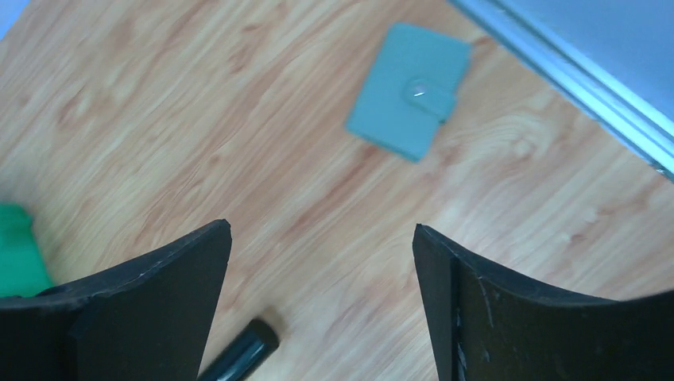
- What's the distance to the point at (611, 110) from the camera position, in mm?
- Looks like 274 millimeters.
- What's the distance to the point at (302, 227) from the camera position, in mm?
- Looks like 328 millimeters.
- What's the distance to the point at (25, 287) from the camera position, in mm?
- Looks like 367 millimeters.
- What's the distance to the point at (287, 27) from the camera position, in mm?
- Looks like 344 millimeters.
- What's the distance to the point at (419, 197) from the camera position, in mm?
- Looks like 305 millimeters.
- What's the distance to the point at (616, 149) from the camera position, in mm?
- Looks like 271 millimeters.
